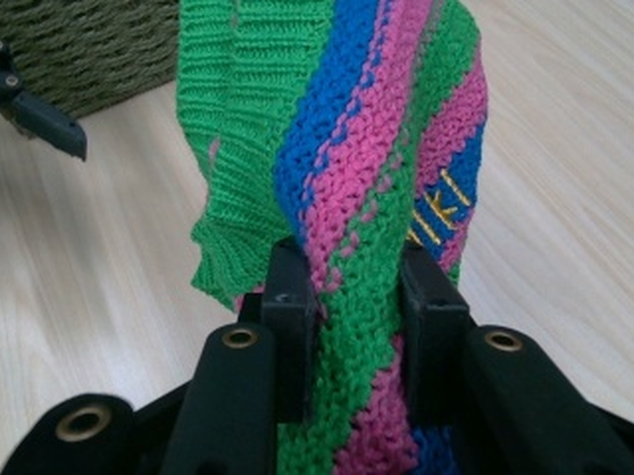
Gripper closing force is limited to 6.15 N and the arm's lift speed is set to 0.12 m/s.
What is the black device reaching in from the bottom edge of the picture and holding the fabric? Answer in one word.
Gripper
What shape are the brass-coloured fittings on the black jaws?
They are round, like small rings.
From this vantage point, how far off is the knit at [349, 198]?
Looks like 3.3 inches.
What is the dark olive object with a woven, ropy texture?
It looks like a woven basket.
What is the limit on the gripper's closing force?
The gripper's closing force is limited to 6.15 N.
